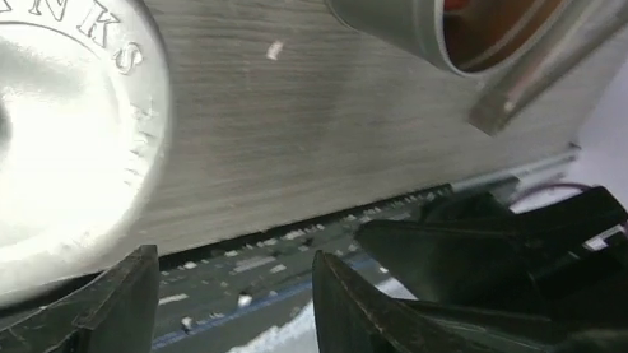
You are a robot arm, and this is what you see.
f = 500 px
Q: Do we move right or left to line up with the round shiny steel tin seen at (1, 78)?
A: left
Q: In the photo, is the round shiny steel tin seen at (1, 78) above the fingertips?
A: yes
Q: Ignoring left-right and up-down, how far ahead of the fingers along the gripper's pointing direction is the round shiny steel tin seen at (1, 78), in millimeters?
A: 36
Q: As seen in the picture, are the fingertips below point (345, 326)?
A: no
